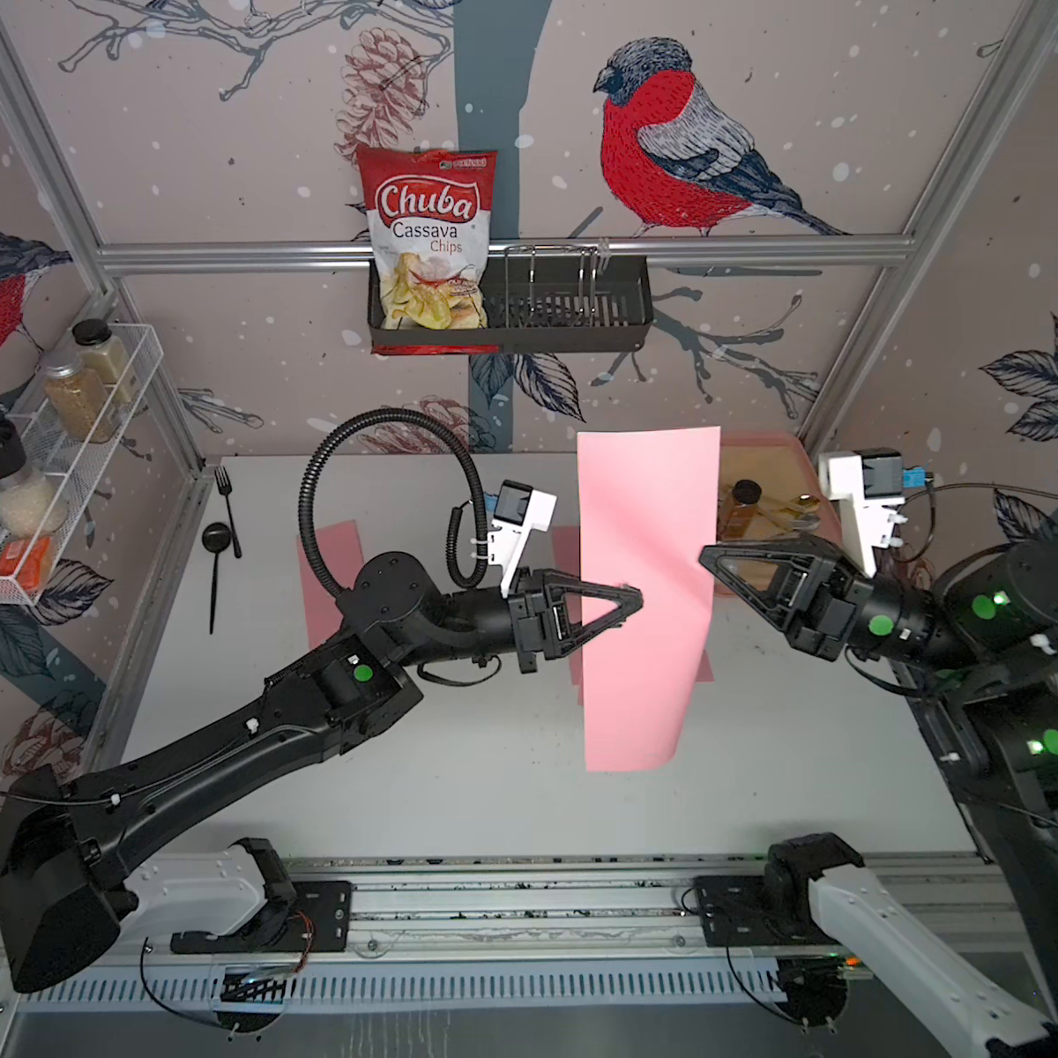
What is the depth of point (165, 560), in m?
1.154
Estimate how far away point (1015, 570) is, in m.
0.388
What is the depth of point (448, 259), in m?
0.854
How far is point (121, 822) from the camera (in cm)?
41.4
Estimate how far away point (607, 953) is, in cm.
72.3
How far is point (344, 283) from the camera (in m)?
1.024
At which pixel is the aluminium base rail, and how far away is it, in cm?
(490, 911), 76.3 cm
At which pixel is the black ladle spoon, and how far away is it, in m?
(217, 538), 1.109 m
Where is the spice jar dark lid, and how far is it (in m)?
(106, 360), 0.823 m
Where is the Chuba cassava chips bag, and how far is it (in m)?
(429, 213), 0.831 m
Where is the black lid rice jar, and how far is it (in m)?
(26, 505), 0.689 m
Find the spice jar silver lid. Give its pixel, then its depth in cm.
(79, 398), 76.6 cm
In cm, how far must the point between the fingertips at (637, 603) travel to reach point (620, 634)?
3.0
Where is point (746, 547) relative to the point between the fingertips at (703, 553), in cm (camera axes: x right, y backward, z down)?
2.8, 1.4, -0.6
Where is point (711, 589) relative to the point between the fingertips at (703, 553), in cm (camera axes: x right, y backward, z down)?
1.1, -1.0, 2.9
